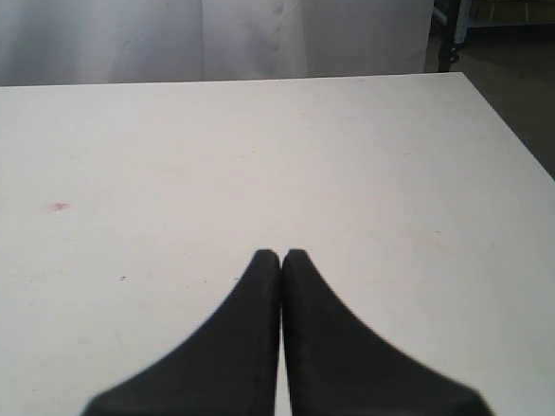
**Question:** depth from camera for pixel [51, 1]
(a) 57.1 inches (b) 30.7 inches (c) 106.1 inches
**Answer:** b

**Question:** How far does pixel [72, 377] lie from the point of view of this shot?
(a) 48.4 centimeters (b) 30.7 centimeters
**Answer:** b

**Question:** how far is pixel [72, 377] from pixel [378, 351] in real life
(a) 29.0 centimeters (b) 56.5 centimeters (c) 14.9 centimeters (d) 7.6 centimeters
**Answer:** a

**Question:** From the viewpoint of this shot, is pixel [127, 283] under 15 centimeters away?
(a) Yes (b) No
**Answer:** b

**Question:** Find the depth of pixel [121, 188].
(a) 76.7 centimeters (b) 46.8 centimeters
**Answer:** b

